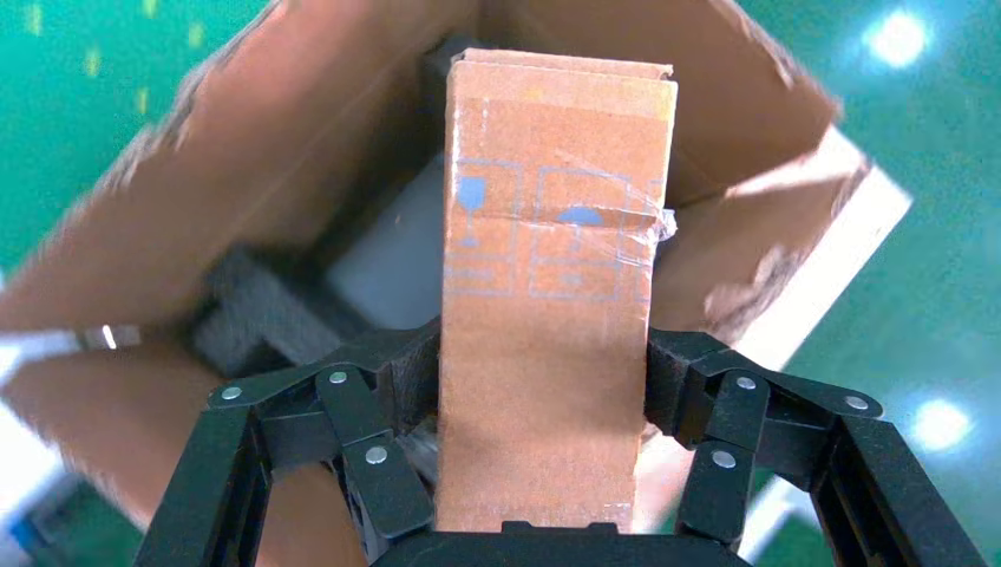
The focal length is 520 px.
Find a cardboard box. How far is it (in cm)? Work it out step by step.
Location: (561, 121)
Edges: (445, 288), (648, 301)
Apparent span = sqrt((648 - 445)**2 + (301 - 288)**2) = 203 px
Real span ~ 5.1 cm
Distance = focal length * real span / apparent span = 520 * 5.1 / 203 = 13.1 cm
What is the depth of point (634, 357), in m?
0.130
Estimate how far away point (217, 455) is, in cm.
8.4
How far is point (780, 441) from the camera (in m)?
0.106
